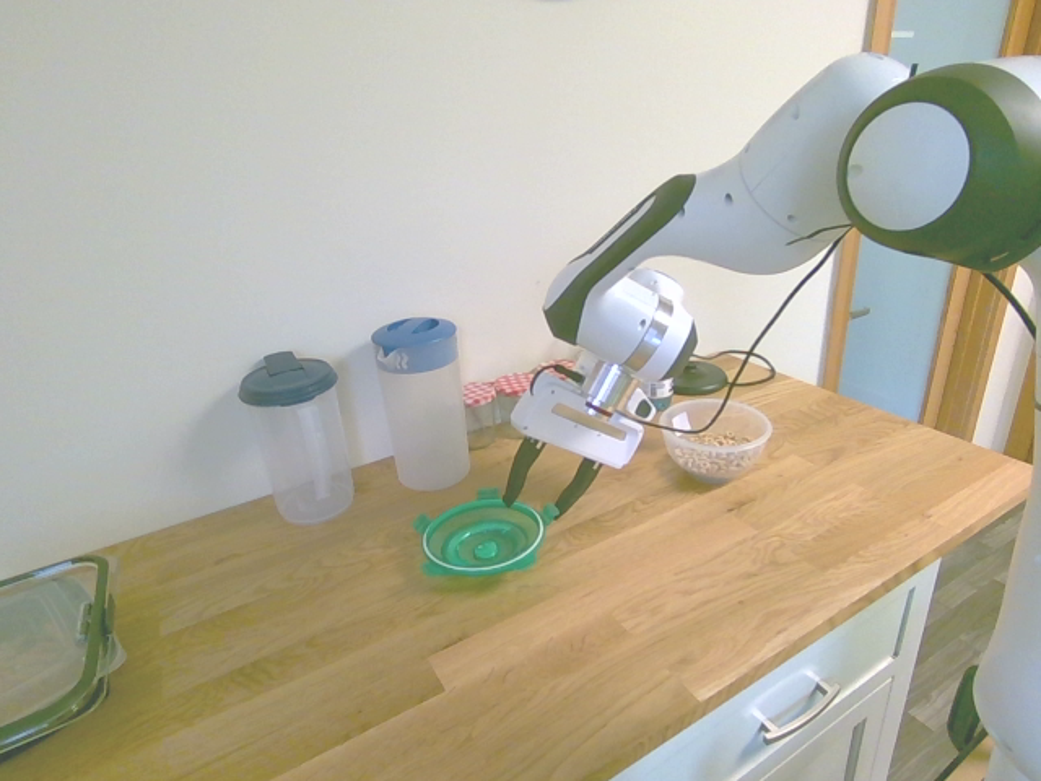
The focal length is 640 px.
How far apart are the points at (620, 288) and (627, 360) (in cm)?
8.1
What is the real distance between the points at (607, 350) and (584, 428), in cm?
15.1
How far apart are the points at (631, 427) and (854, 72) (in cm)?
51.4
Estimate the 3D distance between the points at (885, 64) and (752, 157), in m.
0.10
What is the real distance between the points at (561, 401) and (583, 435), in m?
0.06
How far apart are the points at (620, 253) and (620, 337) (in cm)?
11.5
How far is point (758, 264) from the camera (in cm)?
55.5
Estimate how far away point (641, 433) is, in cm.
88.6
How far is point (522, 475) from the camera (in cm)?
83.0
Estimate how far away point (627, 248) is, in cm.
61.9
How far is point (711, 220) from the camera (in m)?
0.55
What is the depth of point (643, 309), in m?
0.71
